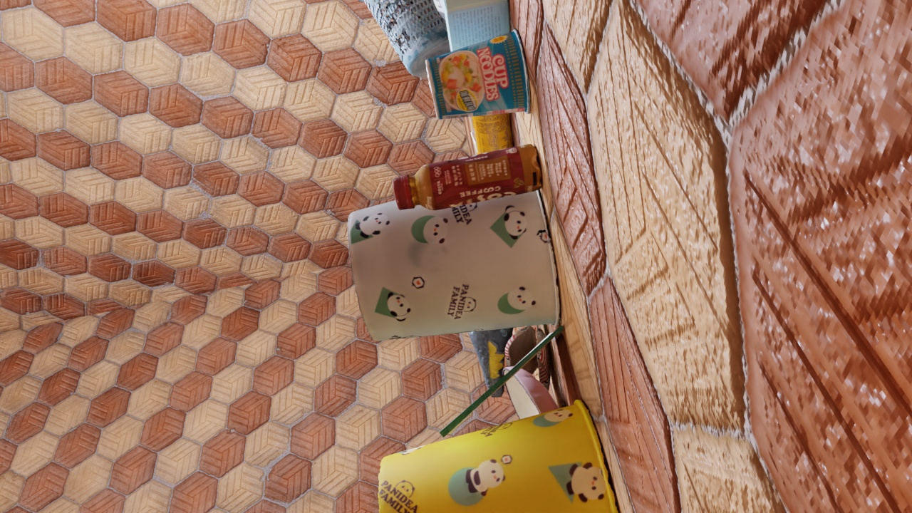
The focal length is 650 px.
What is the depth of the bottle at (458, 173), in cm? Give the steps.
Edges: (394, 194), (540, 165)
True size ≈ 18.0 cm
Size in pixels = √((540 - 394)² + (194 - 165)²) = 149 px
Distance from the camera = focal length × true size / size in pixels = 650 × 18.0 / 149 = 78.5 cm
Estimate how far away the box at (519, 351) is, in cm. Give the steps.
Edges: (544, 330), (544, 386)
True size ≈ 9.6 cm
Size in pixels = 386 - 330 = 56 px
Distance from the camera = focal length × true size / size in pixels = 650 × 9.6 / 56 = 111.4 cm
